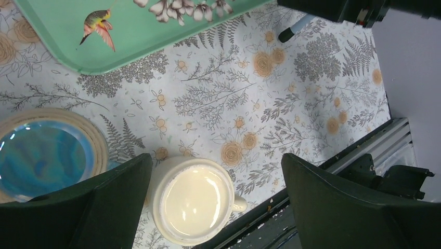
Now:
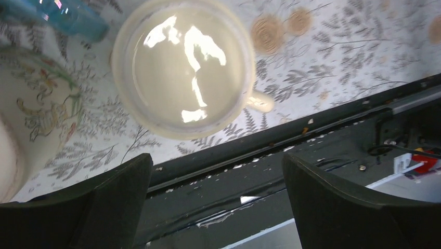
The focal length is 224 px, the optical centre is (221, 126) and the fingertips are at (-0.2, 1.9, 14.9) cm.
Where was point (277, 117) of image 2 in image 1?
[248, 204]
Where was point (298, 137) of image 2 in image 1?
[265, 214]
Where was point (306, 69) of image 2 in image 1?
[260, 168]
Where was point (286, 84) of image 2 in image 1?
[249, 180]
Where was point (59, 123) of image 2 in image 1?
out of view
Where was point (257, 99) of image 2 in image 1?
[237, 205]
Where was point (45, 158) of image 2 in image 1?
out of view
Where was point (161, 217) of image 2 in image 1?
out of view
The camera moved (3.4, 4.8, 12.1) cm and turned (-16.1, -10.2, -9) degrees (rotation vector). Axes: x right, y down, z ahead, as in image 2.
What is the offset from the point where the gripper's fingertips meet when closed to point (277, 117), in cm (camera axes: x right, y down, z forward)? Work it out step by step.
Same point in image 1: (248, 204)
Lens distortion: small
With the camera's turn undone = (248, 204) rotated by (16.1, 10.2, 9) degrees = (279, 146)
Disparity in y = 146 - 117 = 29 px
Pixels from centre = 146 - 126 = 20 px
Depth = (focal length * move down - pixels from centre * move ahead) / disparity = (224 * 4.8 - 20 * 12.1) / 29 = (1075.2 - 242) / 29 = 833.2 / 29 = 28.7 cm
Right of the camera = (x - centre x) * depth / focal length = (277 - 221) * 28.7 / 224 = 7.2 cm
Down from the camera = (y - centre y) * depth / focal length = (117 - 126) * 28.7 / 224 = -1.2 cm
Offset = (right, down, depth) - fingertips = (7.2, -1.2, 28.7) - (-0.2, 1.9, 14.9) = (7.4, -3.1, 13.8) cm
Between the fingers? no
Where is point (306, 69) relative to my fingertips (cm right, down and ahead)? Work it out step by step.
Same point in image 1: (260, 168)
Lens distortion: small
With the camera's turn undone = (260, 168) rotated by (16.1, 10.2, 9) degrees = (300, 114)
Disparity in y = 114 - 69 = 45 px
Pixels from centre = 114 - 126 = -12 px
Depth = (focal length * move down - pixels from centre * move ahead) / disparity = (224 * 4.8 - (-12) * 12.1) / 45 = (1075.2 - (-145.2)) / 45 = 1220.4 / 45 = 27.1 cm
Right of the camera = (x - centre x) * depth / focal length = (306 - 221) * 27.1 / 224 = 10.3 cm
Down from the camera = (y - centre y) * depth / focal length = (69 - 126) * 27.1 / 224 = -6.9 cm
Offset = (right, down, depth) - fingertips = (10.3, -6.9, 27.1) - (-0.2, 1.9, 14.9) = (10.5, -8.8, 12.2) cm
Between the fingers? no
